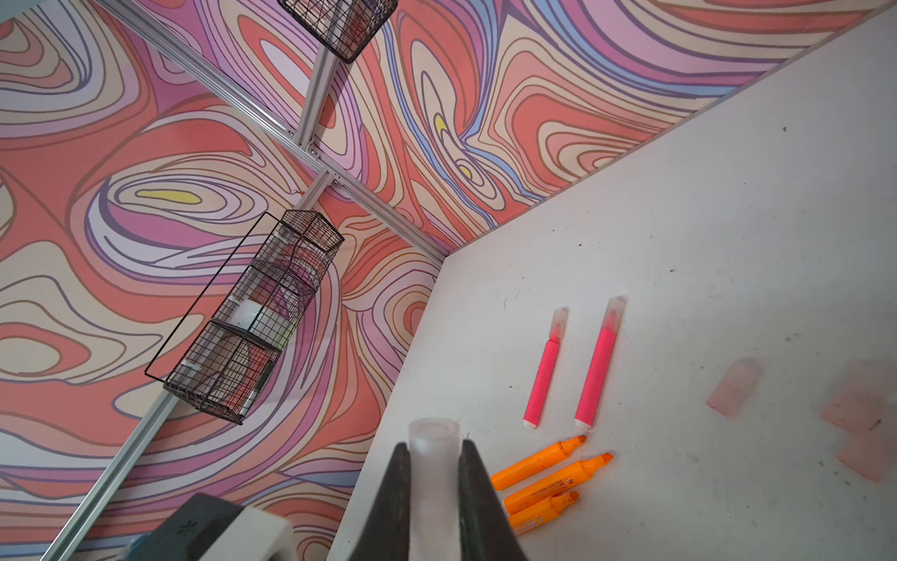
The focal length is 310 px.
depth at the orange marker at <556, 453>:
30.3 cm
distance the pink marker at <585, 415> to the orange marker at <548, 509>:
8.5 cm
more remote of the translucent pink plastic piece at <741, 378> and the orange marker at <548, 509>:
the orange marker
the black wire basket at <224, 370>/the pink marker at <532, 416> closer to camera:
the pink marker
